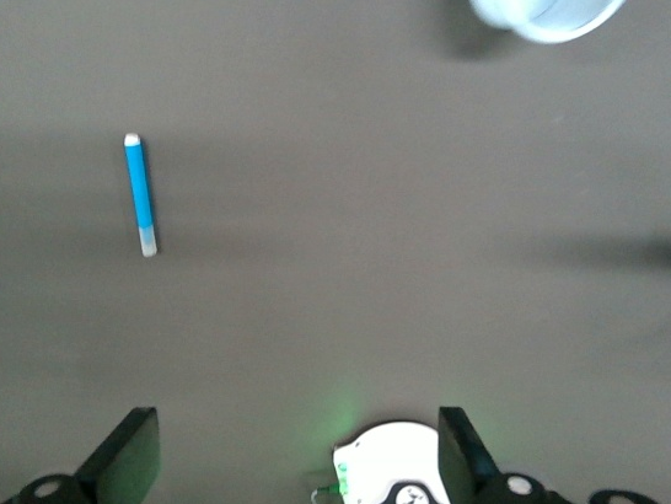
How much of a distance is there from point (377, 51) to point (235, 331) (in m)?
0.362

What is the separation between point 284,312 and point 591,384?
0.418 m

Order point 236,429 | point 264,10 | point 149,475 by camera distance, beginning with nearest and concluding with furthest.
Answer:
1. point 149,475
2. point 264,10
3. point 236,429

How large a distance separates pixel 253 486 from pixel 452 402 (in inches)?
13.54

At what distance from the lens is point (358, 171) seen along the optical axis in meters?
0.491

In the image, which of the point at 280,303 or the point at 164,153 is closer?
the point at 164,153

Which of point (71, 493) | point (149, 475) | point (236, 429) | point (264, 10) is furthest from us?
point (236, 429)

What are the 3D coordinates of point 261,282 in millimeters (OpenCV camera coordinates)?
(-88, 35, 556)

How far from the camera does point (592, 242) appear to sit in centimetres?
53.2

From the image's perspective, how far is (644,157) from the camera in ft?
1.591

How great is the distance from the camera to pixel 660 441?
691 mm

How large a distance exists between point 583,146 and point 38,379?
2.378 ft

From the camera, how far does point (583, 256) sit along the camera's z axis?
0.540 meters

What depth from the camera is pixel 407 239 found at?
0.529 meters

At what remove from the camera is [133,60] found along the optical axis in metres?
0.438

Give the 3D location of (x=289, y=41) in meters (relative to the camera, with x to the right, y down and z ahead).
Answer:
(-0.042, -0.191, 0.430)

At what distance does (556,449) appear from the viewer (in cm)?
69.8

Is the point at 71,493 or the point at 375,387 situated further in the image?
the point at 375,387

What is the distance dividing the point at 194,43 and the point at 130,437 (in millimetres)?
393

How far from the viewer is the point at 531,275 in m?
0.552

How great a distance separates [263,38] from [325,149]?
117 mm

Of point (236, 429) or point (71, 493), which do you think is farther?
point (236, 429)

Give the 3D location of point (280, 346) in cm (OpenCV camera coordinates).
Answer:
(-7.0, 11.9, 60.2)
